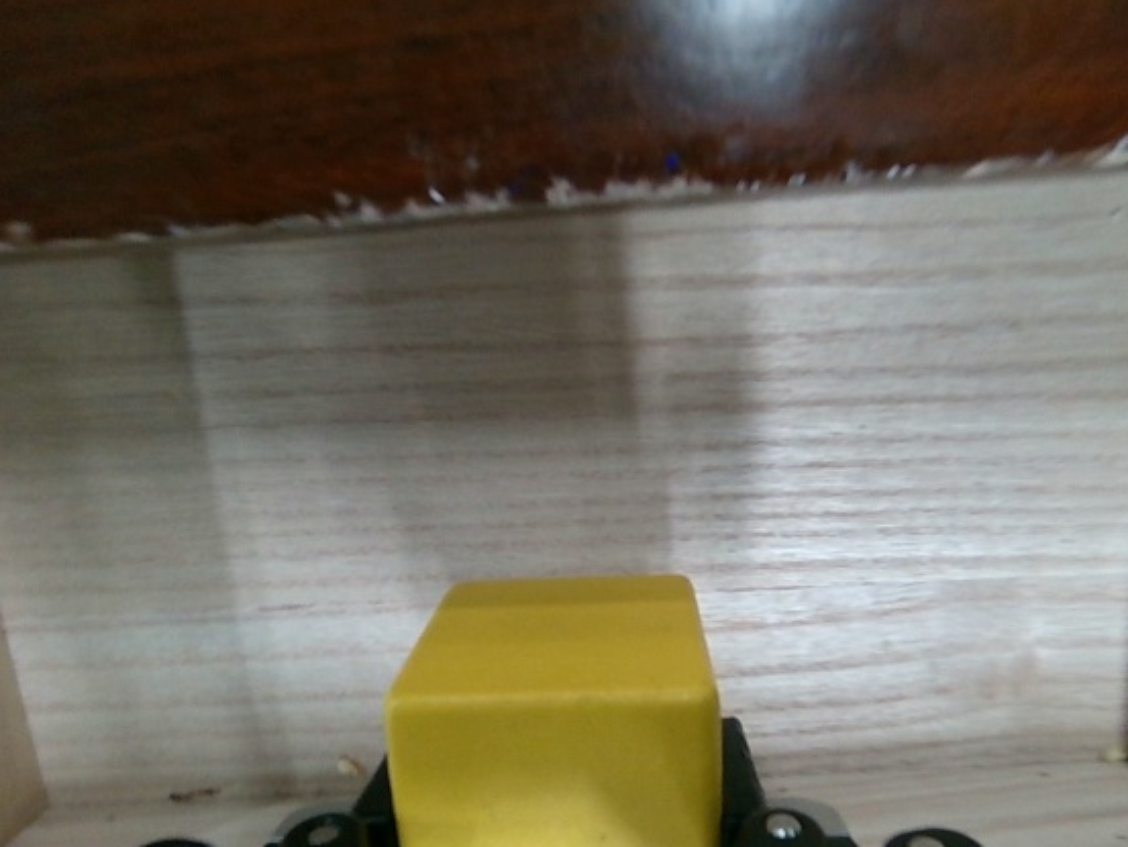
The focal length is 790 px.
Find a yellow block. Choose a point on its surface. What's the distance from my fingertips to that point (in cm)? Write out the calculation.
Where the fingertips would meet: pixel (573, 754), depth ≈ 16.4 cm
Yellow block: pixel (553, 707), depth ≈ 11.6 cm
Forward = object depth - fingertip depth = 11.6 - 16.4 = -4.8 cm
Right of the fingertips ≈ 0.0 cm
Down from the fingertips ≈ -2.4 cm
Distance = √(forward² + right² + down²) = √((-4.8)² + 0.0² + (-2.4)²) = 5.4 cm
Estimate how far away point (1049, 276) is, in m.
0.183
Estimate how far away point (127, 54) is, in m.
0.098
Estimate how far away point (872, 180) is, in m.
0.098
